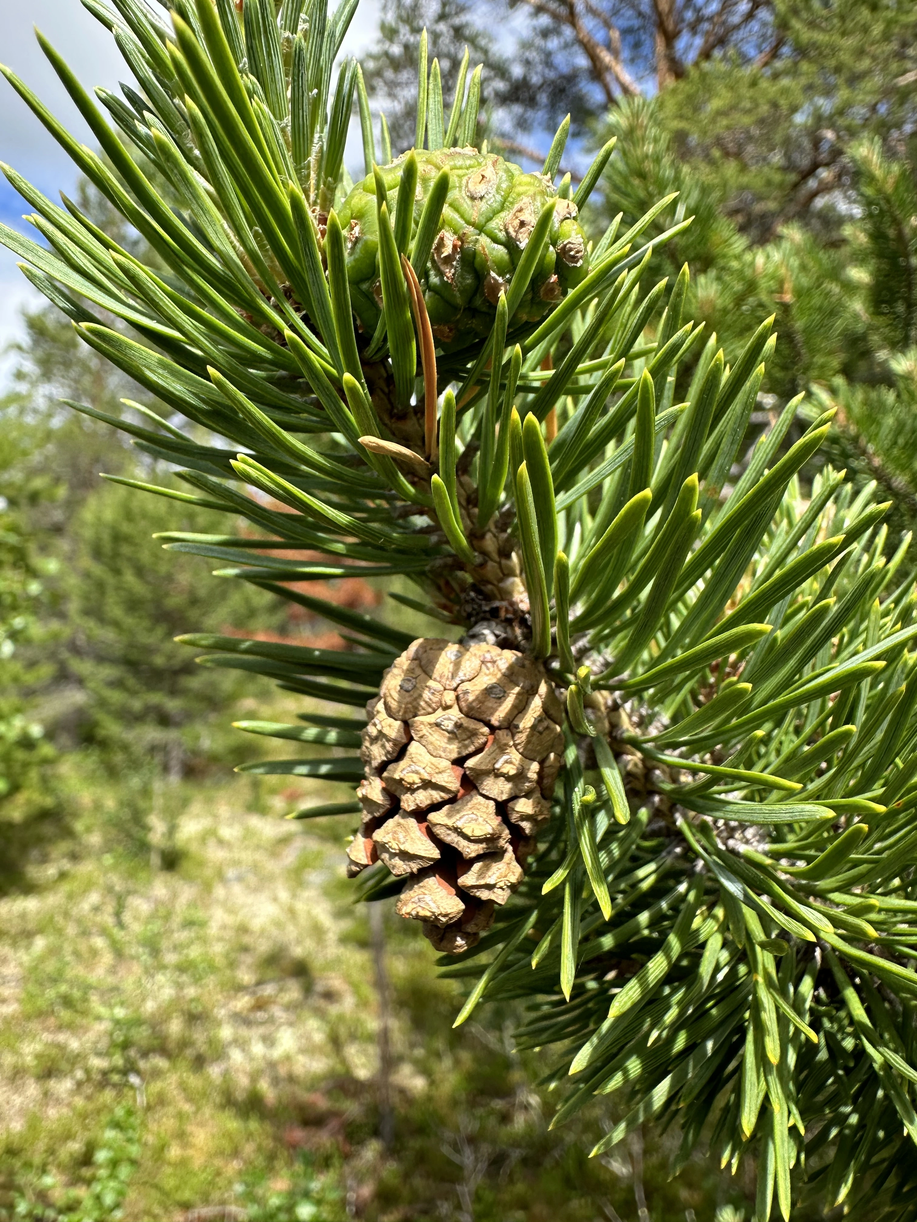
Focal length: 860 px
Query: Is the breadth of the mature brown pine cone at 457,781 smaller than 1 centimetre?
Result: no
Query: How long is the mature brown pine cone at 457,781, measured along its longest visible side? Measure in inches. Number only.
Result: 1.6
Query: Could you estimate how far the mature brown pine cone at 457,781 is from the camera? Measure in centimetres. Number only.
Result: 11.5
